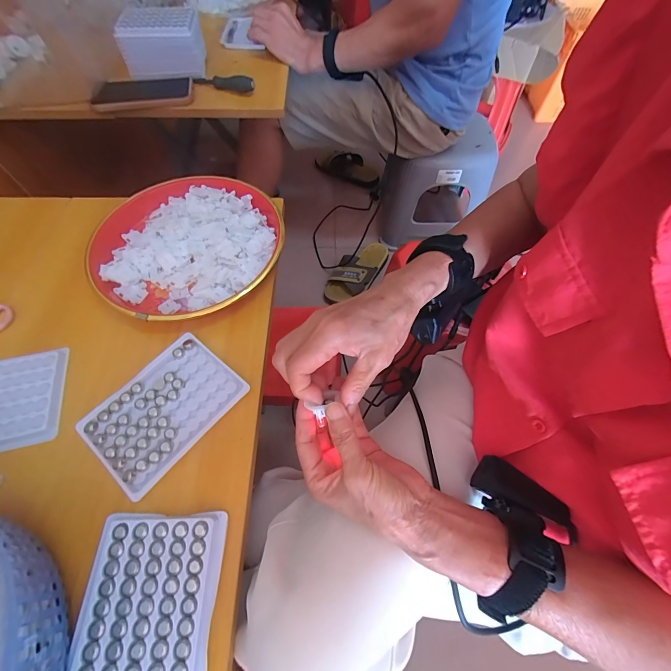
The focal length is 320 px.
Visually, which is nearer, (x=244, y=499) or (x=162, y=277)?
(x=244, y=499)

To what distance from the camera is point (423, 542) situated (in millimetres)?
215

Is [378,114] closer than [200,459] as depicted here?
No

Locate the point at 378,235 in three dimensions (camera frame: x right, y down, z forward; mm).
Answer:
(140, -329, 1047)

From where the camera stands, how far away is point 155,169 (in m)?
0.86

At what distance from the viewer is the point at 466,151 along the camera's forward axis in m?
0.82

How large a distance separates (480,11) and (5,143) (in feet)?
3.02

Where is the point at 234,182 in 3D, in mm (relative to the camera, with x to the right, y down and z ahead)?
(-133, -200, 416)

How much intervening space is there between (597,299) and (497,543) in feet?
0.58

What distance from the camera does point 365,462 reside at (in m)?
0.23

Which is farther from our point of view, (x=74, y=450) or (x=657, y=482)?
(x=74, y=450)

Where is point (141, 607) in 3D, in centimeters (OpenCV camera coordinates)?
(-13.9, 19.4, 22.7)

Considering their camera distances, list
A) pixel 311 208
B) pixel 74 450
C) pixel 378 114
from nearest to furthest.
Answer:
pixel 74 450
pixel 378 114
pixel 311 208

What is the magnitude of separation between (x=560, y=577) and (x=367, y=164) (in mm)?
1254

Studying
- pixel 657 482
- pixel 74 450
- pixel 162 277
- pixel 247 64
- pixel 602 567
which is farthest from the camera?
pixel 247 64

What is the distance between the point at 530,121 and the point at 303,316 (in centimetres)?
141.9

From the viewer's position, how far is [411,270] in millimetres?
269

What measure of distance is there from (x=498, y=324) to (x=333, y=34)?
2.062 ft

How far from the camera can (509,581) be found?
0.682ft

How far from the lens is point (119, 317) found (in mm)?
342

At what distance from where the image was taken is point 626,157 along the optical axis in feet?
0.56

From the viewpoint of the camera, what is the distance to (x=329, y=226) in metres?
1.06

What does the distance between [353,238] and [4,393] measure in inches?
36.42
